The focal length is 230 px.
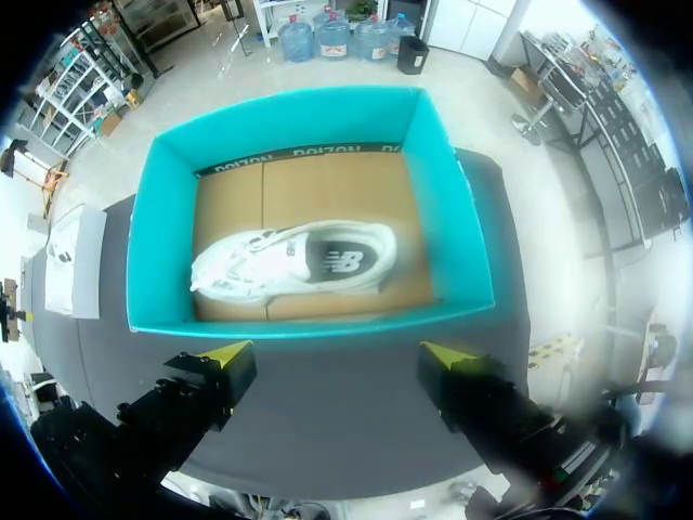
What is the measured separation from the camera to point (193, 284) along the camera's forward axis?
27.6cm

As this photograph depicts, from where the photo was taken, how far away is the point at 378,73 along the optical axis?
4.438 ft

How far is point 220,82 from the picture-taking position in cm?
126.2

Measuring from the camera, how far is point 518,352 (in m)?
0.314

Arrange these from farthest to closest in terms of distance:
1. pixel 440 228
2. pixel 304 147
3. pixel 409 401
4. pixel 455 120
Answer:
pixel 455 120, pixel 304 147, pixel 409 401, pixel 440 228

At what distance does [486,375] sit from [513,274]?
389 millimetres

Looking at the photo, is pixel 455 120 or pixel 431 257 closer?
pixel 431 257

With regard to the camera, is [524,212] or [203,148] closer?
[203,148]

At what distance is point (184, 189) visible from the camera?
0.319 m

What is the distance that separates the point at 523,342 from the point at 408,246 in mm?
310

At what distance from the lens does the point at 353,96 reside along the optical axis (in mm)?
242

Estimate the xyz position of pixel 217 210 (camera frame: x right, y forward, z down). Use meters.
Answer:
(-0.215, 0.354, -0.091)

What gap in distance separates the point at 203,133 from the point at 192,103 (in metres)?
1.682

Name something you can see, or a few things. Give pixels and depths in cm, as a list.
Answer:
- white sneaker (298, 260): 23.0 cm
- teal cardboard shoebox (164, 237): 26.5 cm

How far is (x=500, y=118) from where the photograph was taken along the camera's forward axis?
4.165 ft

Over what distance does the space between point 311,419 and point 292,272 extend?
0.256 meters

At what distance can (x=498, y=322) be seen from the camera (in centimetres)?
32.5

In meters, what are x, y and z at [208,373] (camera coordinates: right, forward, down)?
(-0.046, 0.064, 0.039)
